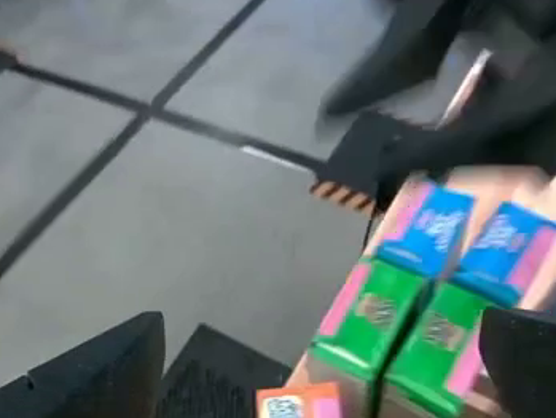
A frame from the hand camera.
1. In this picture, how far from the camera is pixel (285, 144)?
203 cm
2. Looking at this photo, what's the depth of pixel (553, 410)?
8 cm
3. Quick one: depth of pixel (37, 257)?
177 cm
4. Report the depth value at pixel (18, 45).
267 cm
